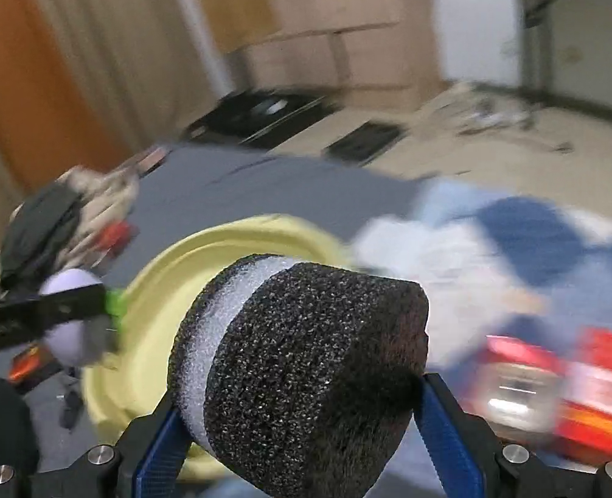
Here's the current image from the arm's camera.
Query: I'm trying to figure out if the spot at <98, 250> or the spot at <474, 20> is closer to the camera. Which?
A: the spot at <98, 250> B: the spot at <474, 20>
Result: A: the spot at <98, 250>
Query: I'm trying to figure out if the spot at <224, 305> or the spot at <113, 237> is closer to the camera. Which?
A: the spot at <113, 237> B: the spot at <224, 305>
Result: B: the spot at <224, 305>
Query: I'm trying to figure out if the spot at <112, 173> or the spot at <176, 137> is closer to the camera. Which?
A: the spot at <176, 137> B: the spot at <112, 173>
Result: B: the spot at <112, 173>
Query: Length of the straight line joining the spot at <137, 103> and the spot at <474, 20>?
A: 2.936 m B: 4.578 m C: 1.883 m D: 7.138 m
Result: C: 1.883 m
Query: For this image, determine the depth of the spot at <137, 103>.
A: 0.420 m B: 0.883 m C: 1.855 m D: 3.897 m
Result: C: 1.855 m
